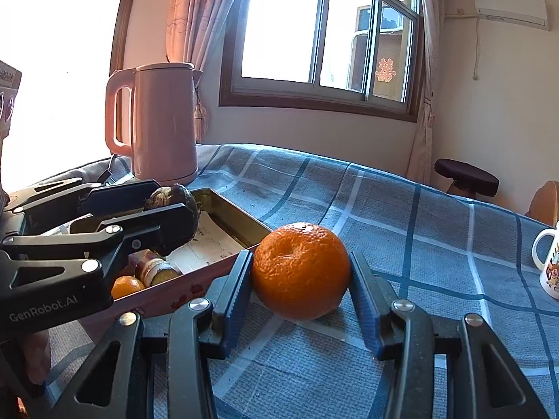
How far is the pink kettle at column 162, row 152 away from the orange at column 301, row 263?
40.5 cm or so.
